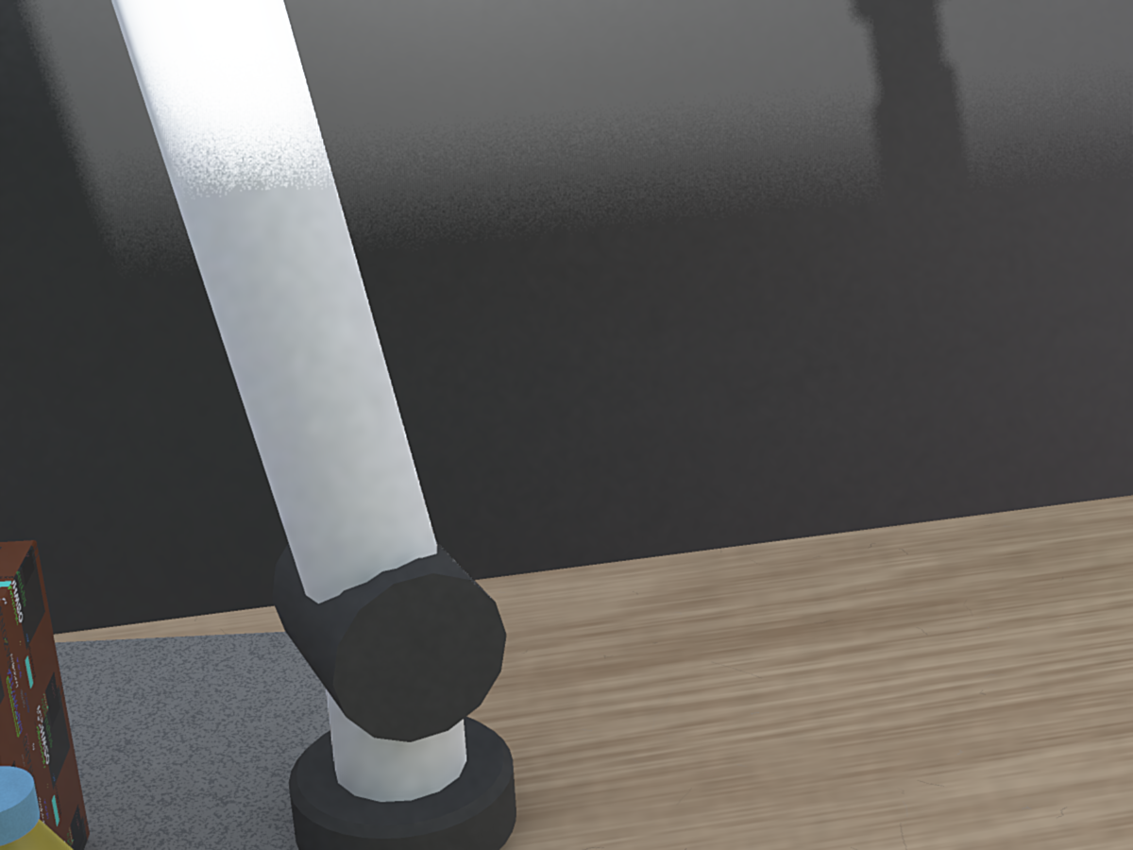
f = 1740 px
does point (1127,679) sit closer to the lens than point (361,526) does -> No
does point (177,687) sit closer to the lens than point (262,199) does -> No
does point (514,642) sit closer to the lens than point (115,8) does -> No
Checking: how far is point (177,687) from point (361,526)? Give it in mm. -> 275 mm
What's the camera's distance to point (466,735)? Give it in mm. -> 816 mm
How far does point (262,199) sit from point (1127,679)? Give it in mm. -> 523 mm
